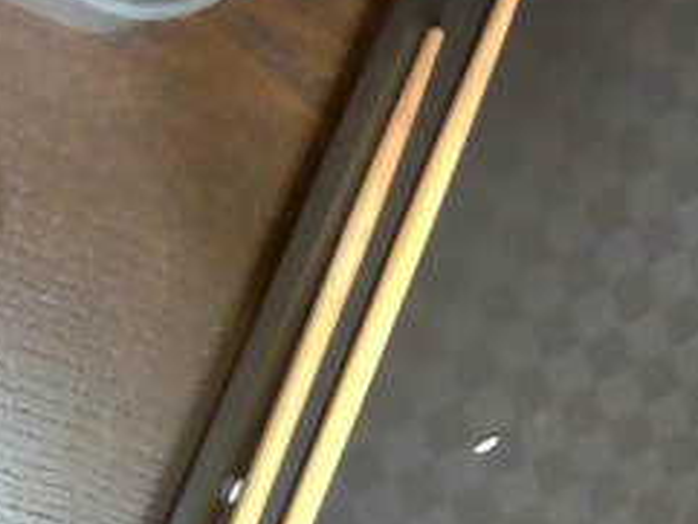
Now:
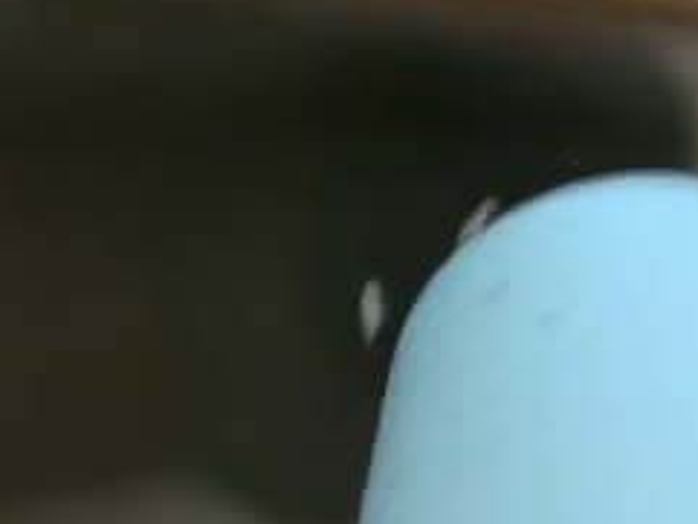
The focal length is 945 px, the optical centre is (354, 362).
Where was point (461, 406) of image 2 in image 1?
out of view
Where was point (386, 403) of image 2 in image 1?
out of view
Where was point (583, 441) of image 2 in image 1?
out of view
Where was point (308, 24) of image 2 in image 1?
out of view
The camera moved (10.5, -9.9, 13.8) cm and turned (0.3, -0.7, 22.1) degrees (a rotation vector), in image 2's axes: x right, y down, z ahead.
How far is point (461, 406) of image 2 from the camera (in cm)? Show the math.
In image 1: out of view, so can't triangulate
Depth ~ 9.1 cm
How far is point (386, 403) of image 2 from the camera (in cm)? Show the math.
In image 1: out of view, so can't triangulate
Depth ~ 12.5 cm
